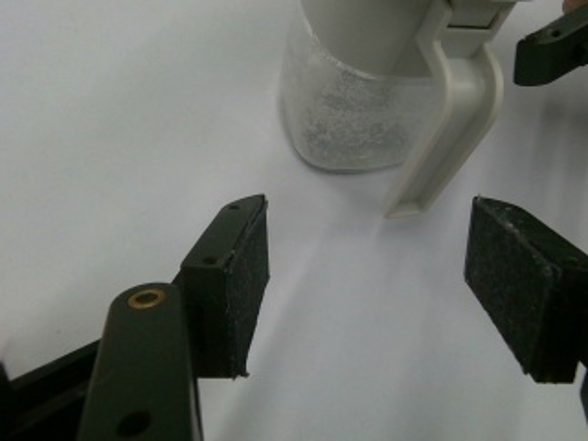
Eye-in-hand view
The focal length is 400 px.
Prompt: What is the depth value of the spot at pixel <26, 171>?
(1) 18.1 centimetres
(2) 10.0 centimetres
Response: (1)

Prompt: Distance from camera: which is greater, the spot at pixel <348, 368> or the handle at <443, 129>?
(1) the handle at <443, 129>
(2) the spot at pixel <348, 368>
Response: (2)

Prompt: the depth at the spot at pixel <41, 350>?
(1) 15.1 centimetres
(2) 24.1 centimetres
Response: (1)

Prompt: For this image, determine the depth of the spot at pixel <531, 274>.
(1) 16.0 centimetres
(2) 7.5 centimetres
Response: (2)

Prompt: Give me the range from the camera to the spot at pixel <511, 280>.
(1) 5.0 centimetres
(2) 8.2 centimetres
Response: (2)

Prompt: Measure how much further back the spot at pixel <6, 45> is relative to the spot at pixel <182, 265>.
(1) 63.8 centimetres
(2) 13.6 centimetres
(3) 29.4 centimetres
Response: (2)

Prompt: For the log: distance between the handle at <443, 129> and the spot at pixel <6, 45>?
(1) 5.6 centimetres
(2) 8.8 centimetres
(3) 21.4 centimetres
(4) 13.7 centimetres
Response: (3)

